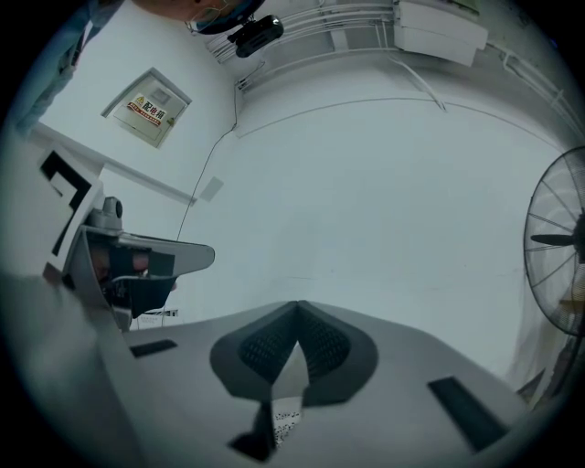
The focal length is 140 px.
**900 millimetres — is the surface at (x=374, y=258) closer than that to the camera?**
Yep

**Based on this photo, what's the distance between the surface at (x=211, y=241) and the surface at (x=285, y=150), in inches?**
That's roughly 28.1 inches.

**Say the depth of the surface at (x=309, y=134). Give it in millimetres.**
711 millimetres.

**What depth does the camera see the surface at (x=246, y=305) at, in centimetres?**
Maybe 58.1 centimetres.

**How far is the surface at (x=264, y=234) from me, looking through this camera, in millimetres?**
That's 640 millimetres.

